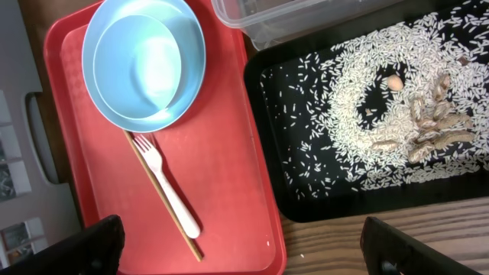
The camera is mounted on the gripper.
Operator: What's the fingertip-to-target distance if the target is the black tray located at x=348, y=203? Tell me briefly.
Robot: The black tray located at x=348, y=203 is 216 millimeters away.
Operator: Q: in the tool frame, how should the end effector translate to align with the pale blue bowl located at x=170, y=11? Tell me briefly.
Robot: I'd say 90 millimeters left and 86 millimeters up.
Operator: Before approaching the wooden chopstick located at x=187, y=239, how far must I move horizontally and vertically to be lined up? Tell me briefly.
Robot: About 77 millimeters left and 200 millimeters down.
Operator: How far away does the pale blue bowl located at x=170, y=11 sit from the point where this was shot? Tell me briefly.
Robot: 304 millimeters from the camera.
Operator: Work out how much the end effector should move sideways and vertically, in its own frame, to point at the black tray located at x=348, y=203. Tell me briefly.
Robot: The gripper should go 117 millimeters right and 109 millimeters down.
